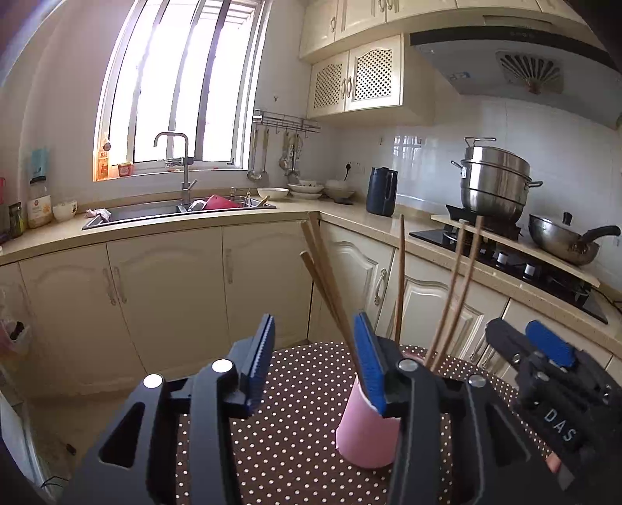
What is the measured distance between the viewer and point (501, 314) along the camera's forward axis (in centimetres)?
48.4

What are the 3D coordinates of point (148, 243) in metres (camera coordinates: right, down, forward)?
(-0.549, -0.054, 0.659)

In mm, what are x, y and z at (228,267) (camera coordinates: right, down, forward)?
(-324, 32, 880)

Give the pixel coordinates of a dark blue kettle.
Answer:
(382, 190)

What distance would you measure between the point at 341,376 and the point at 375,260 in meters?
0.584

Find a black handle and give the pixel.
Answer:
(602, 232)

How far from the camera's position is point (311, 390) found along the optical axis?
11.19 inches

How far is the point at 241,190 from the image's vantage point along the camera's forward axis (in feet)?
4.189

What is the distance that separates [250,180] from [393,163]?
2.925ft

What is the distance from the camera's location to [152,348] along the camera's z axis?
2.504ft

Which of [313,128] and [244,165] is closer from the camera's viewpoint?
[244,165]

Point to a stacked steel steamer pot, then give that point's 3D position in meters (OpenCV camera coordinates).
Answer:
[494, 182], at (0.610, -0.260, 0.605)

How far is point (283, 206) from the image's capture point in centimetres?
108.3

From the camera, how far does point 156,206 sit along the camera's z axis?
1.043 metres

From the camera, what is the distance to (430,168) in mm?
1160

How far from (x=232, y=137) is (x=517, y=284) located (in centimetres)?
158.5

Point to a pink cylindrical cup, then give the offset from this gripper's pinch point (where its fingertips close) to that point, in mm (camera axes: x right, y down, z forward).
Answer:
(367, 431), offset (46, 110, 28)

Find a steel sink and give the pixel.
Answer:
(171, 211)

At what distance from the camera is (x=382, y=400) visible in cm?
6.8

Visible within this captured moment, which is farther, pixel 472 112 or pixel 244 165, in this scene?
pixel 244 165

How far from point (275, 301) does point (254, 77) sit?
1.354 metres

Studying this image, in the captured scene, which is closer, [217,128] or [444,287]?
[444,287]
